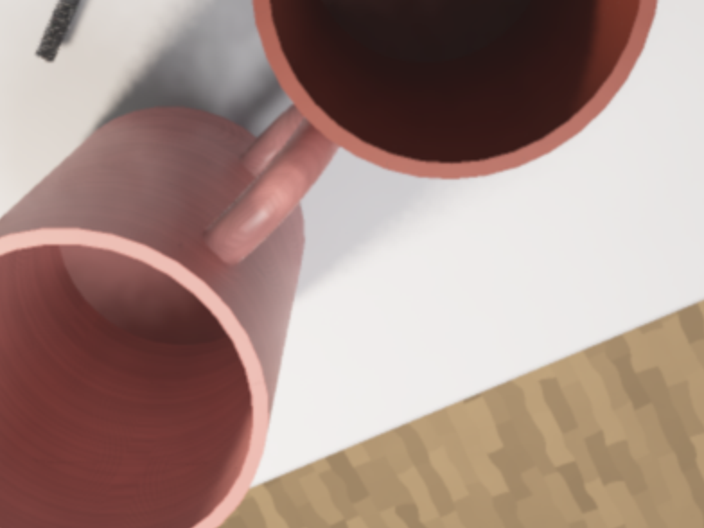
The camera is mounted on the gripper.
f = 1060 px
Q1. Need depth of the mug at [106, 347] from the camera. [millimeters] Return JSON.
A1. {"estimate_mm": 308}

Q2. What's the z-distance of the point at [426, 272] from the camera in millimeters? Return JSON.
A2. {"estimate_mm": 317}

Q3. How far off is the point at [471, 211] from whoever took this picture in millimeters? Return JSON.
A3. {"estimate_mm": 310}

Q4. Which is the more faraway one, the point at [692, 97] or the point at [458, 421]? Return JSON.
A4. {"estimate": "point at [458, 421]"}

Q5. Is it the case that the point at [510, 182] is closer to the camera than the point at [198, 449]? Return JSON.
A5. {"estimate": false}

